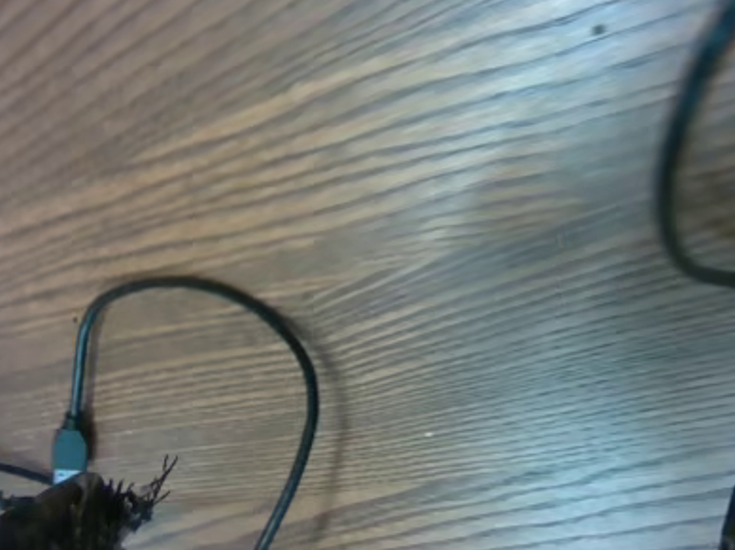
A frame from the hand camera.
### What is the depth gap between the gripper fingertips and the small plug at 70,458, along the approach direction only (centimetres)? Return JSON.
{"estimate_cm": 17.2}

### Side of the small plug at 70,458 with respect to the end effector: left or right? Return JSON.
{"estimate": "left"}

